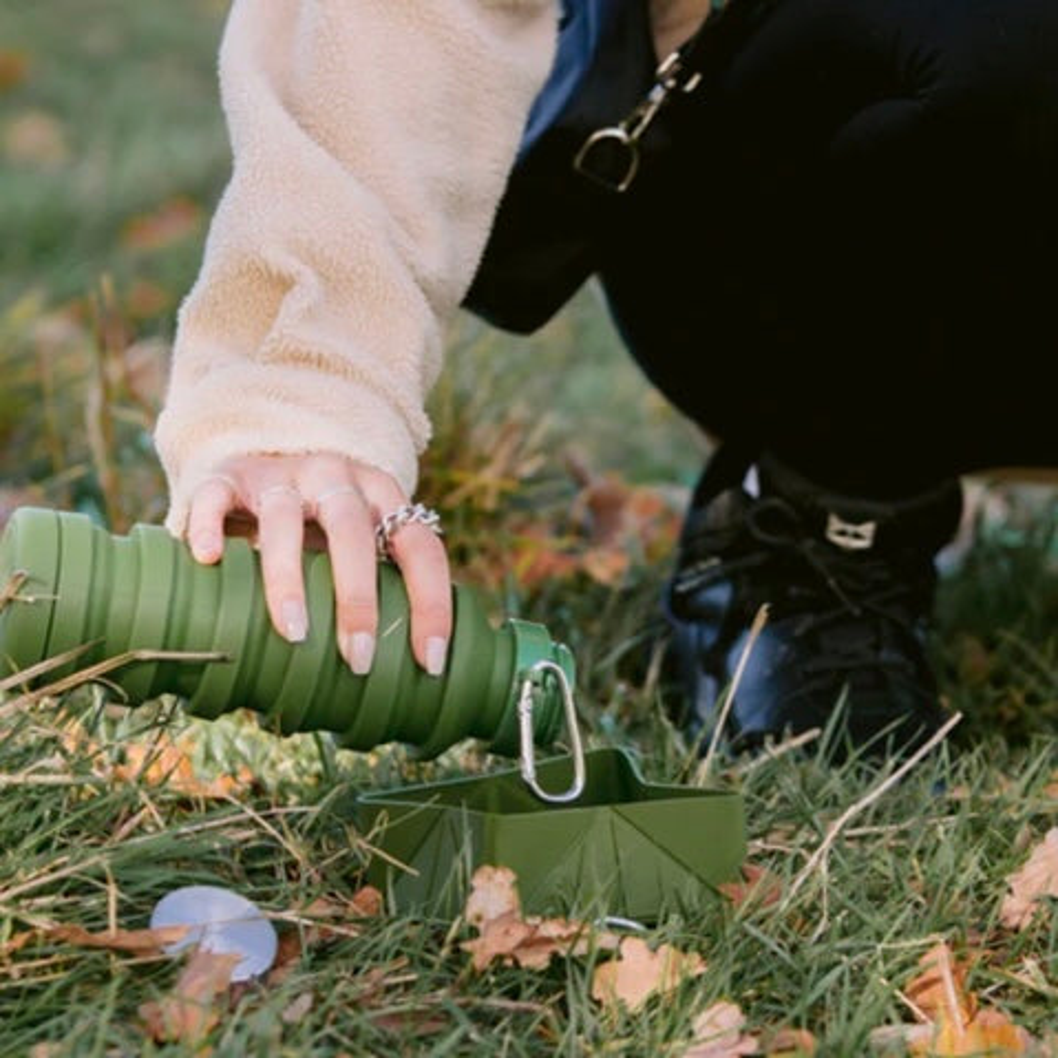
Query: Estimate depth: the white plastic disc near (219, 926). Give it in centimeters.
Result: 96.7 centimeters.
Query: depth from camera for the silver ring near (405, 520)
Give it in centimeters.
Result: 101.9 centimeters.
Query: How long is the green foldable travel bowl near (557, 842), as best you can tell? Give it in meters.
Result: 0.126 meters.
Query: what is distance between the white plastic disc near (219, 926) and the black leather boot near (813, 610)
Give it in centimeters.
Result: 40.3 centimeters.
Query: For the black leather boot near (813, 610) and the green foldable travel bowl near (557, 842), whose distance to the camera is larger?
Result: The black leather boot.
